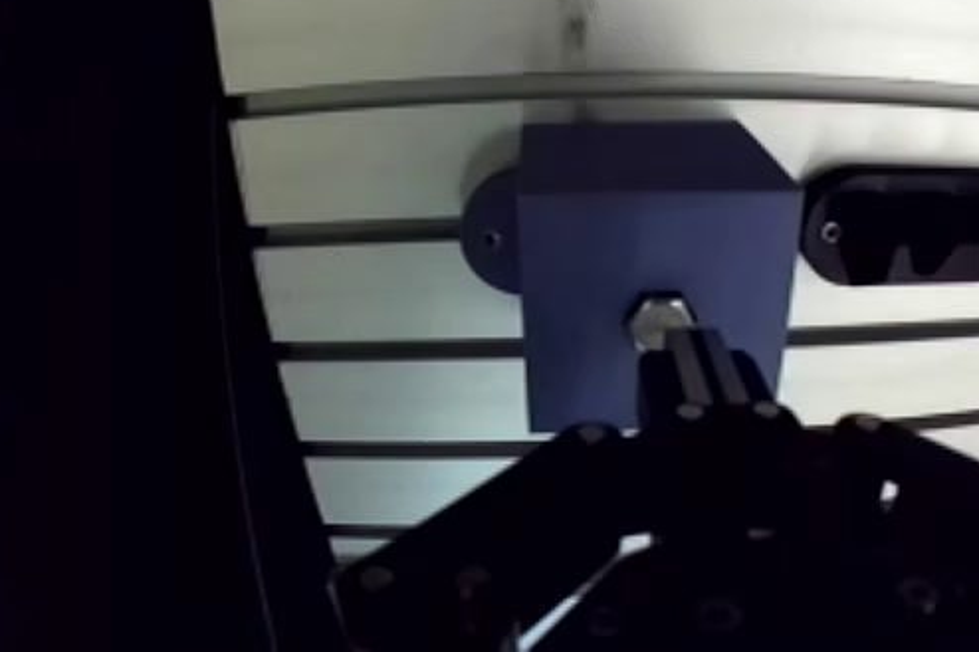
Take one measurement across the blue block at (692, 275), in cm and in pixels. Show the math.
Real size ≈ 7.3 cm
Edge pixels: (523, 278), (792, 274)
Size in pixels = √((792 − 523)² + (278 − 274)²) = 269 px
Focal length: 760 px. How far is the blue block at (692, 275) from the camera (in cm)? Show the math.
Depth = focal length × real size ÷ size in pixels = 760 × 7.3 ÷ 269 = 20.6 cm
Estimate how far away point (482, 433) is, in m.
0.310
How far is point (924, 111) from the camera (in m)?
0.250
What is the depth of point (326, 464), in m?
0.317
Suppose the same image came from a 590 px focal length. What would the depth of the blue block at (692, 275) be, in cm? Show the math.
Depth = focal length × real size ÷ size in pixels = 590 × 7.3 ÷ 269 = 16.0 cm
